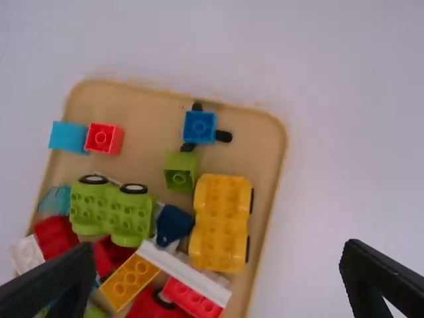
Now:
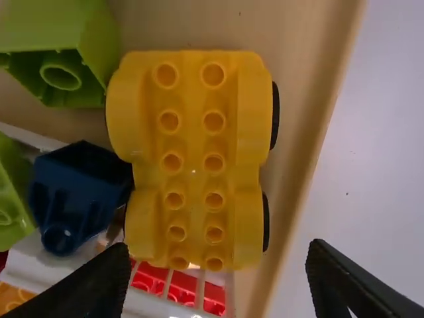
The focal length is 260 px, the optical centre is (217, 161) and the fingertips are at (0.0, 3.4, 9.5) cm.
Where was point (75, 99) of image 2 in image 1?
[179, 186]
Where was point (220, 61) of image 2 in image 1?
[235, 179]
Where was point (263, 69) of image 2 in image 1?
[248, 183]
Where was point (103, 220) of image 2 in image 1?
[180, 235]
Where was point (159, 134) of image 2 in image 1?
[209, 202]
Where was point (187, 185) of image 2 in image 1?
[218, 224]
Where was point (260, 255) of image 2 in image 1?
[242, 263]
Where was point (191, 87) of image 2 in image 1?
[223, 188]
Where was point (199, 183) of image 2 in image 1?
[222, 224]
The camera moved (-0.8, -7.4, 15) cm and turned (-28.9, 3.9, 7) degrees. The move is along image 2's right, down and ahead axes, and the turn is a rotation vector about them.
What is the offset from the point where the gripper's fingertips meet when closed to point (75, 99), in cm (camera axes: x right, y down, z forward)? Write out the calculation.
Same point in image 1: (179, 186)
Lens distortion: small
Corrected for the turn = (179, 186) rotated by (28.9, -3.9, -7) degrees = (152, 55)
Parallax in x = 152 - 75 = 77 px
Pixels from centre = 152 - 217 = -65 px
Depth = (focal length × move right - pixels from centre × move ahead) / parallax = (260 × (-0.8) - (-65) × 15) / 77 = (-208 - (-975)) / 77 = 767 / 77 = 10.0 cm
Right of the camera = (x - centre x) × depth / focal length = (75 - 217) × 10.0 / 260 = -5.5 cm
Down from the camera = (y - centre y) × depth / focal length = (99 - 161) × 10.0 / 260 = -2.4 cm
Offset = (right, down, depth) - fingertips = (-5.5, -2.4, 10.0) - (0.0, 3.4, 9.5) = (-5.5, -5.8, 0.5) cm
Between the fingers? no
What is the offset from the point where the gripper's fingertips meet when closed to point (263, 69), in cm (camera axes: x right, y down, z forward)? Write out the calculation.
Same point in image 1: (248, 183)
Lens distortion: small
Corrected for the turn = (248, 183) rotated by (28.9, -3.9, -7) degrees = (226, 42)
Parallax in x = 226 - 263 = -37 px
Pixels from centre = 226 - 217 = 9 px
Depth = (focal length × move right - pixels from centre × move ahead) / parallax = (260 × (-0.8) - 9 × 15) / (-37) = (-208 - 135) / (-37) = -343 / (-37) = 9.3 cm
Right of the camera = (x - centre x) × depth / focal length = (263 - 217) × 9.3 / 260 = 1.6 cm
Down from the camera = (y - centre y) × depth / focal length = (69 - 161) × 9.3 / 260 = -3.3 cm
Offset = (right, down, depth) - fingertips = (1.6, -3.3, 9.3) - (0.0, 3.4, 9.5) = (1.6, -6.7, -0.2) cm
Between the fingers? no
